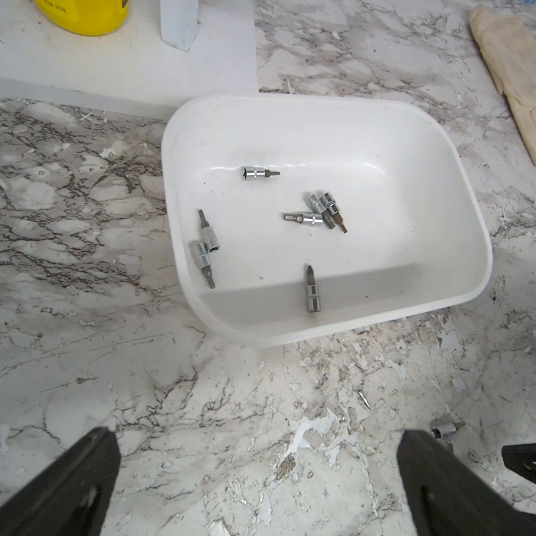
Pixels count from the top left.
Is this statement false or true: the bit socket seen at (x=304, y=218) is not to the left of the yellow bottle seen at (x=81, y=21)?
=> True
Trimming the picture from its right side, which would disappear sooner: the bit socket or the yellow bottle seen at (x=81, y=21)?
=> The bit socket
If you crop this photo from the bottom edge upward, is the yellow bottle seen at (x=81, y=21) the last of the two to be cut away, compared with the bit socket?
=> Yes
